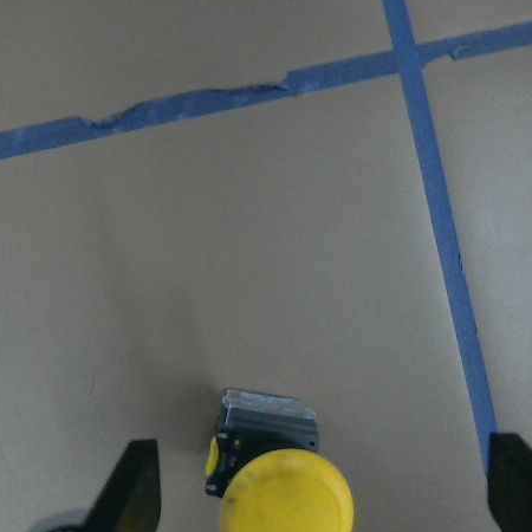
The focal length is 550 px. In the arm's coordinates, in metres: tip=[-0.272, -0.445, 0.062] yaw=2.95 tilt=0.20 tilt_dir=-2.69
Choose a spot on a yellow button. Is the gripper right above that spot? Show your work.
Yellow button: pixel (283, 491)
Going straight down, the gripper lands at: (319, 451)
Offset right in the picture ≈ -0.012 m
Offset up in the picture ≈ -0.006 m
Picture right, in the arm's axes = (cos(yaw), sin(yaw)) = (cos(2.95), sin(2.95)) = (-0.982, 0.190)
Picture up, in the arm's axes = (-sin(yaw), cos(yaw)) = (-0.190, -0.982)
Move = offset right × picture right + offset up × picture up = -0.012 × (-0.982, 0.190) + (-0.006) × (-0.190, -0.982) = (0.013, 0.004) m
Goal = tip + move = (-0.272, -0.445) + (0.013, 0.004) = (-0.259, -0.441) m
Distance to move = √(0.013² + 0.004²) = 0.014 m
Lined up (within 0.02 m)? 0.014 < 0.02, so yes
